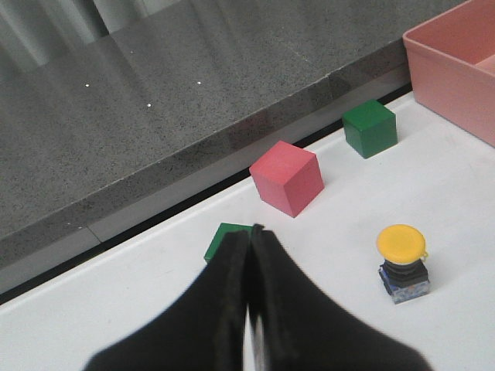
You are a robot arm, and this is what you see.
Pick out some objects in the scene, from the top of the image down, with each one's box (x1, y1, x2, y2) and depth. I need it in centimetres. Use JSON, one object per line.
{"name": "pink plastic bin", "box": [403, 0, 495, 146], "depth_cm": 51.4}
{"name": "green cube", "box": [343, 100, 398, 158], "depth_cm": 47.2}
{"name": "red cube", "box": [249, 141, 324, 217], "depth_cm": 43.7}
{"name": "green cube", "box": [204, 223, 253, 263], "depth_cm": 42.4}

